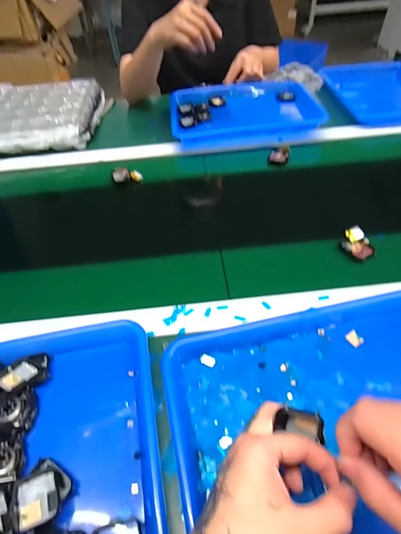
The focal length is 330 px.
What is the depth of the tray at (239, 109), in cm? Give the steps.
Endpoints: (170, 123), (325, 109)
Physical span ≈ 35.9 cm
Span in the image = √((325 − 170)² + (123 − 109)²) = 156 px
Depth = focal length × physical span / span in the image = 330 × 35.9 / 156 = 75.9 cm
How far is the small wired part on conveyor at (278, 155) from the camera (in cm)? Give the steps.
Endpoints: (268, 156), (289, 156)
Physical span ≈ 4.3 cm
Span in the image = 289 − 268 = 21 px
Depth = focal length × physical span / span in the image = 330 × 4.3 / 21 = 67.6 cm
